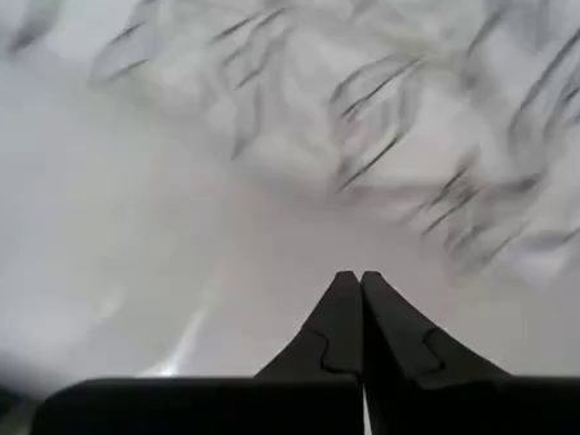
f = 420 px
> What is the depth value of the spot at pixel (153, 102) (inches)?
roughly 5.8 in
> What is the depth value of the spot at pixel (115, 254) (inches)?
roughly 6.5 in
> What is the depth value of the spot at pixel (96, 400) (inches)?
roughly 1.4 in
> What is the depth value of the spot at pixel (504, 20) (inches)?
roughly 5.0 in
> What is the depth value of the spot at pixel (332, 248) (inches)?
roughly 6.1 in
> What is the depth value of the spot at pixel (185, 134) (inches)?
roughly 5.8 in
